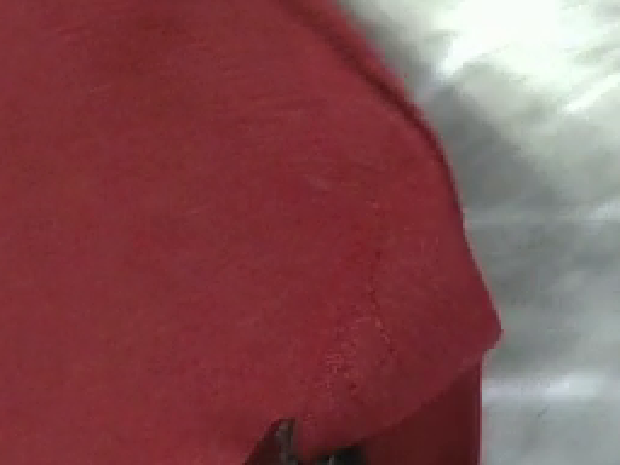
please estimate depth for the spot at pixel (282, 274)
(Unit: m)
0.148 m

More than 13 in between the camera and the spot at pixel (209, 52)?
No

